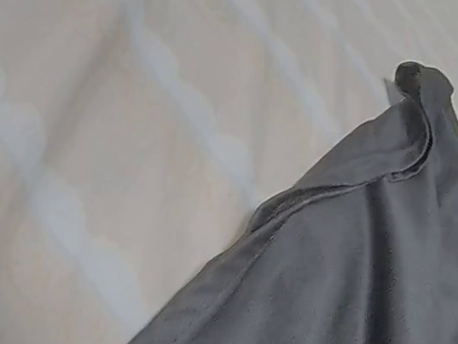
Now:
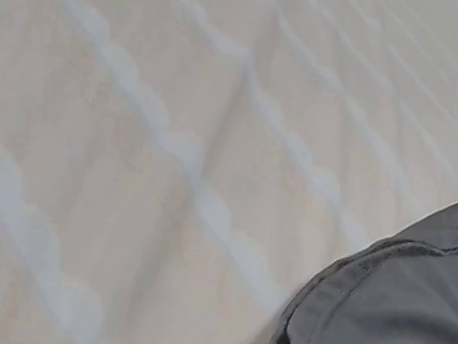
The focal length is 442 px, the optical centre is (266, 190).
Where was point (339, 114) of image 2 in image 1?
[259, 61]
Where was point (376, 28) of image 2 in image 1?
out of view
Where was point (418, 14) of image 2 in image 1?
out of view
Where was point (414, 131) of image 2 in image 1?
[360, 78]
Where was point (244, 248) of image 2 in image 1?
[101, 262]
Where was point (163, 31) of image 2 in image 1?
out of view
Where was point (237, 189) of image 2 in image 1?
[96, 178]
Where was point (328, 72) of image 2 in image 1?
[250, 5]
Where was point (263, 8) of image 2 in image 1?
out of view
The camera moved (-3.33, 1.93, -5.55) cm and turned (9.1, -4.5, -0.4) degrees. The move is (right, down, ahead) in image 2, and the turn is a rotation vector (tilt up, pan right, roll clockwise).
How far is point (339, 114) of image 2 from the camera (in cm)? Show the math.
Match in image 1: (259, 61)
Lens distortion: small
Corrected for the turn = (259, 61) rotated by (-9.1, 4.5, 0.4) degrees = (294, 134)
Disparity in x = 294 - 339 = -45 px
Pixels from centre = 294 - 266 = 28 px
Depth = (focal length · move right - pixels from centre · move ahead) / disparity = (442 · (-3.33) - 28 · (-5.55)) / (-45) = (-1471.86 - (-155.4)) / (-45) = -1316.46 / (-45) = 29.3 cm
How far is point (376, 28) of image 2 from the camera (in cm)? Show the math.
Match in image 1: out of view, so can't triangulate
Depth ≈ 41.3 cm
